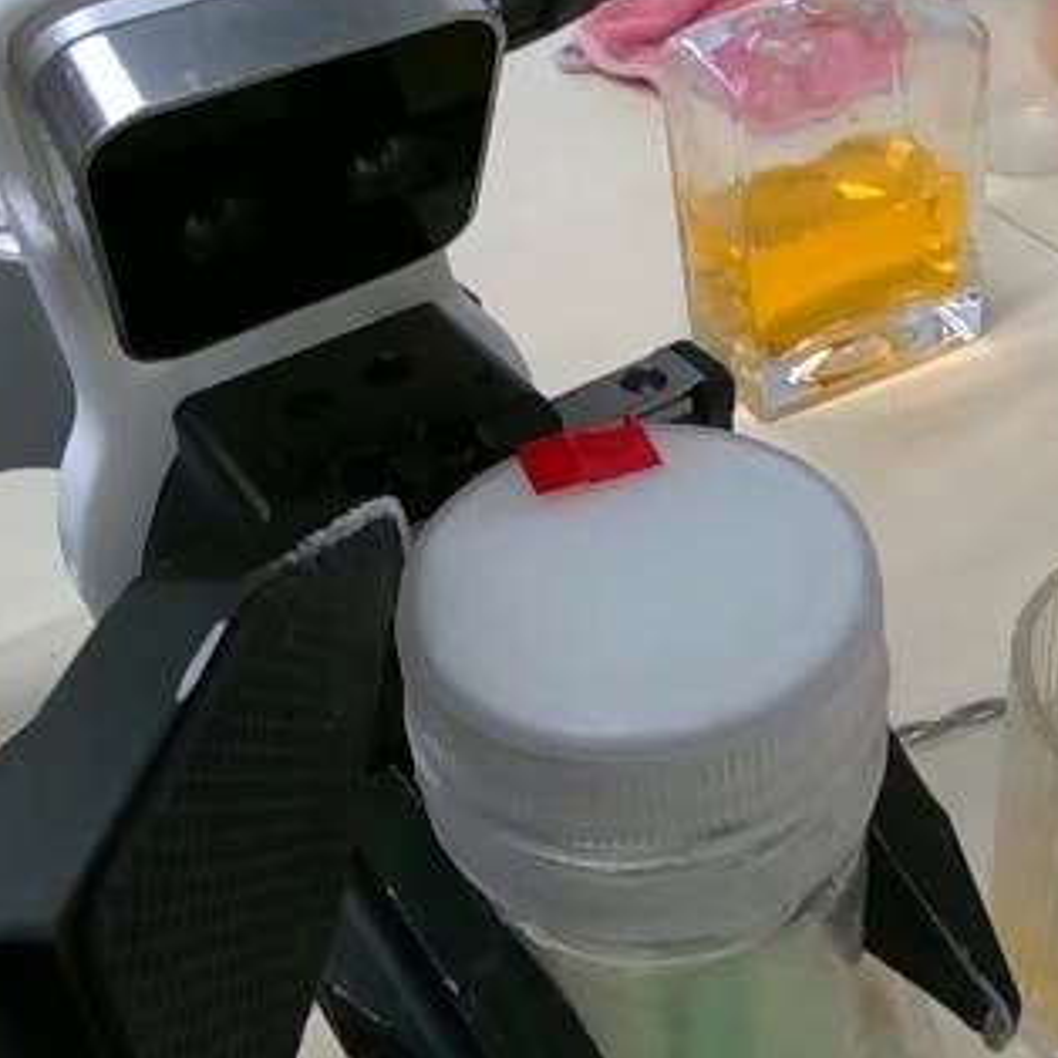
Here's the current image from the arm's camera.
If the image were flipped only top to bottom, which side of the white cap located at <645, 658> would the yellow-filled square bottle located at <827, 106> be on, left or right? right
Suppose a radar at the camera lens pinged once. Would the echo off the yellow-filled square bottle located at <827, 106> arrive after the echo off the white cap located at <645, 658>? yes
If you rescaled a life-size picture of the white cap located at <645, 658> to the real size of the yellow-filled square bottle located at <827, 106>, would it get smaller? no
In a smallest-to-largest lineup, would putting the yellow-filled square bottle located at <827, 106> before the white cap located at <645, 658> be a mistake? yes
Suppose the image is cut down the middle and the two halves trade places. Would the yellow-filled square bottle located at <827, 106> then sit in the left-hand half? yes
